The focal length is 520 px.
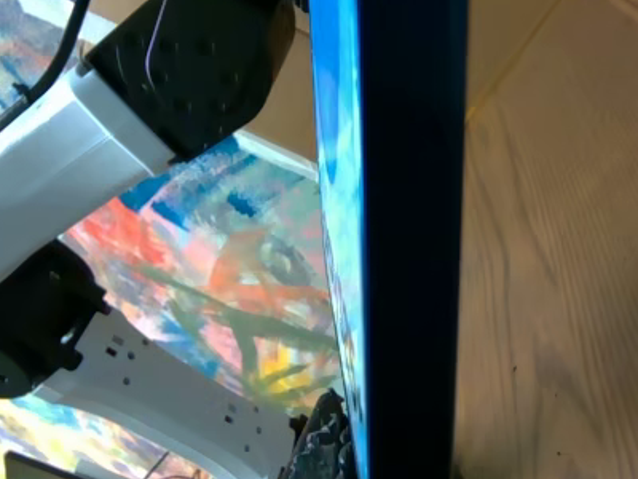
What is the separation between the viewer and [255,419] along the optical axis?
439 millimetres

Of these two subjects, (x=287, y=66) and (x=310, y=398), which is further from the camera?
(x=310, y=398)

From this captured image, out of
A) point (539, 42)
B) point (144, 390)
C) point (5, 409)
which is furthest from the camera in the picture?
point (5, 409)

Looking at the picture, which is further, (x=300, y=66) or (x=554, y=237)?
(x=300, y=66)

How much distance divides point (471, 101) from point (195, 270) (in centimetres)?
69.0

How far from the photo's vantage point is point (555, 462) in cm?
36.2

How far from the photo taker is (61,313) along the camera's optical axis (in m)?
0.359

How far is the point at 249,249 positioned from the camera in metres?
1.099

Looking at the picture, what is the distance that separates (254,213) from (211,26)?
0.851 metres

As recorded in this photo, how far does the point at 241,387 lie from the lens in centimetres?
140.2

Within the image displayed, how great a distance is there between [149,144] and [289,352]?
1107mm

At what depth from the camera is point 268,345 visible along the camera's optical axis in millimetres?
1282

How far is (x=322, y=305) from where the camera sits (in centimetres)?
117.1

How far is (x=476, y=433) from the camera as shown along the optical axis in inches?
18.42

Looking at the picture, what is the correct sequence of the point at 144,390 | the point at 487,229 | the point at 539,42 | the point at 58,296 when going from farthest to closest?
the point at 539,42
the point at 487,229
the point at 144,390
the point at 58,296

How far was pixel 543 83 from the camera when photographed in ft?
2.032

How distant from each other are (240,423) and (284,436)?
0.151 feet

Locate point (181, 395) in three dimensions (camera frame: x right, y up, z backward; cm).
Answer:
(-10.5, -12.0, -40.5)

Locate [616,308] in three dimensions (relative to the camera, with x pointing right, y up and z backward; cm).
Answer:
(21.9, -5.1, -36.5)

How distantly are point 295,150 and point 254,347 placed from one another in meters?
0.578

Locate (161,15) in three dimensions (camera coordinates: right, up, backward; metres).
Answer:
(-0.058, 0.083, -0.195)

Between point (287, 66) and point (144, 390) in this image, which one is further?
point (287, 66)

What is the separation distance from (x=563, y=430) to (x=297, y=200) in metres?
0.708
